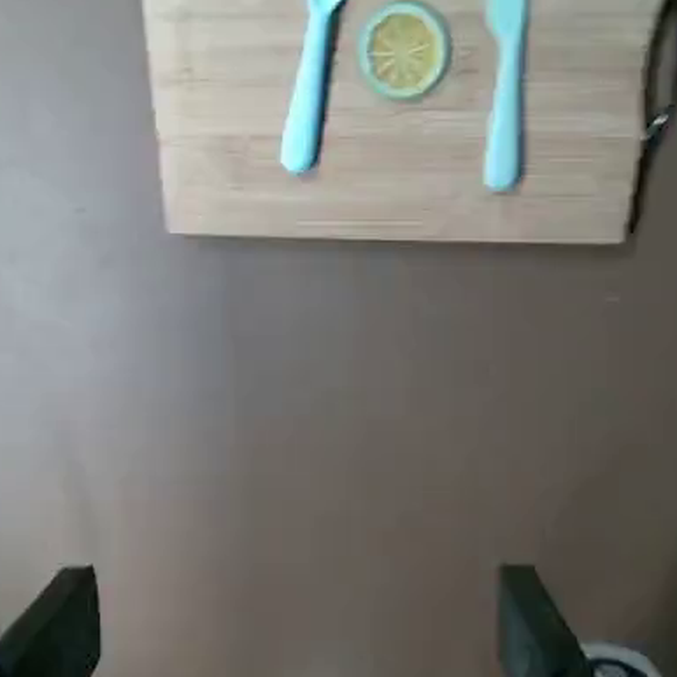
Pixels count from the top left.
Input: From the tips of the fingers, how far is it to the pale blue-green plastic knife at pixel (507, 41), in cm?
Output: 39.0 cm
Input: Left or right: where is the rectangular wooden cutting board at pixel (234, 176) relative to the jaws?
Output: left
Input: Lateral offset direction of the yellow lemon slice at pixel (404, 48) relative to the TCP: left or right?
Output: right
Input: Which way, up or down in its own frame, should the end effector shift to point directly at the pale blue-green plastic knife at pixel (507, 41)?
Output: up
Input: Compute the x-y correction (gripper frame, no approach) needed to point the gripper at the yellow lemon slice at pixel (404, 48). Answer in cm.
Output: right: 4.9 cm; up: 20.8 cm
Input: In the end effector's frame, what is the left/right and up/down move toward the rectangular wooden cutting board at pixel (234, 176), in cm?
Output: left: 7.0 cm; up: 12.9 cm
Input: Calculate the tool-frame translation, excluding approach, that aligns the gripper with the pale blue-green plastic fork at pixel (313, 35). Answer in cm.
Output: left: 1.1 cm; up: 21.6 cm
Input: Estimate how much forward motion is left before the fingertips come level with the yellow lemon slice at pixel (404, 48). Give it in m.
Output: 0.315 m
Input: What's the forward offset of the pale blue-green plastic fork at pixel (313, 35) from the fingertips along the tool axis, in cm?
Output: 31.6 cm
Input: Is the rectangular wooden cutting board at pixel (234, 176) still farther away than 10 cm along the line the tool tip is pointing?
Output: yes
